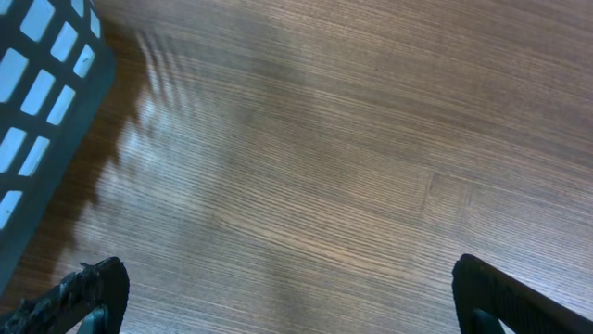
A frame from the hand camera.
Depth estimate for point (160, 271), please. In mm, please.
232 mm

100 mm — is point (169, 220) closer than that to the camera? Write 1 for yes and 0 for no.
0

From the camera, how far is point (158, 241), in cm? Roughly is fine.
24 cm

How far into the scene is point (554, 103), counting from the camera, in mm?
280 mm

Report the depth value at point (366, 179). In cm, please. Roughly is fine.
26 cm

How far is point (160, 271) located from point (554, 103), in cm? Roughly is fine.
38 cm

